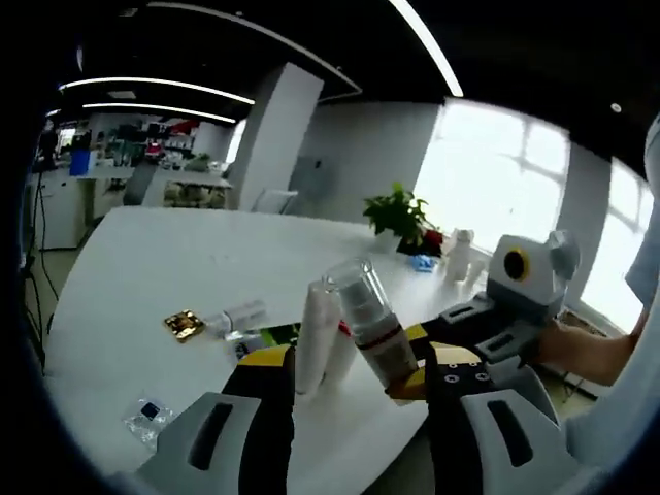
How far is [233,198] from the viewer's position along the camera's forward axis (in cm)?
252.5

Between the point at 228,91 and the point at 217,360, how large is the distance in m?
4.96

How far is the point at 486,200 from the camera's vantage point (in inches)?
76.20

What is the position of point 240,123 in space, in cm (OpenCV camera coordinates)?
(-291.2, -341.3, 442.7)

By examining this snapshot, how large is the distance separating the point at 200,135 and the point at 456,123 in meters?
5.89

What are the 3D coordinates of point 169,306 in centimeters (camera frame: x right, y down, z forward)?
(-32.9, 9.6, 28.3)

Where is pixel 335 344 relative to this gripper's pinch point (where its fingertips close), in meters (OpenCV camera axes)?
(-0.016, 0.051, 0.104)

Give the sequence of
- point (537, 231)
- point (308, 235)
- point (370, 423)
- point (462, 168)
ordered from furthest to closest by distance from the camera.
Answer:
point (462, 168) > point (537, 231) > point (308, 235) > point (370, 423)

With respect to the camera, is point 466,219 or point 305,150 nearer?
point 466,219

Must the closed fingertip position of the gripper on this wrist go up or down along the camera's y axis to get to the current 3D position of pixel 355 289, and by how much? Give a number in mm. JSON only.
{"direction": "up", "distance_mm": 33}

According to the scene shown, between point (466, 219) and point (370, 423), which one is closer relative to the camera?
point (370, 423)

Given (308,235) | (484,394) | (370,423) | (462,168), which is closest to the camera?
(484,394)

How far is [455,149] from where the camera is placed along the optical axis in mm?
2065

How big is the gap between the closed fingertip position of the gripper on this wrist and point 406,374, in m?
0.05

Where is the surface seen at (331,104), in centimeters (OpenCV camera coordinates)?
(-33.4, -243.8, 296.6)

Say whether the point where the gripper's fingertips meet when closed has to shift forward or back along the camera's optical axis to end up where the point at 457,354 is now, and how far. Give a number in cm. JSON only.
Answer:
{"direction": "back", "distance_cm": 3.5}

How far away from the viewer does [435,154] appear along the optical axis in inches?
86.96

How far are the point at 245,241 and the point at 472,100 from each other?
2.79 meters

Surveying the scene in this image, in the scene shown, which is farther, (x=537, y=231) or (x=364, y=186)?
(x=364, y=186)

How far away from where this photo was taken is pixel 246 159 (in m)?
2.31

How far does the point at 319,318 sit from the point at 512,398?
161 mm

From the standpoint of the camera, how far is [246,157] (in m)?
2.32

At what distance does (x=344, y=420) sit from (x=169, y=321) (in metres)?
0.31

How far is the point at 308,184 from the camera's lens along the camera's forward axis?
3268mm

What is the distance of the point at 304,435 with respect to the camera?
0.18m

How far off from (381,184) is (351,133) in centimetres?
94.5

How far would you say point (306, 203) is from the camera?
332.4 cm
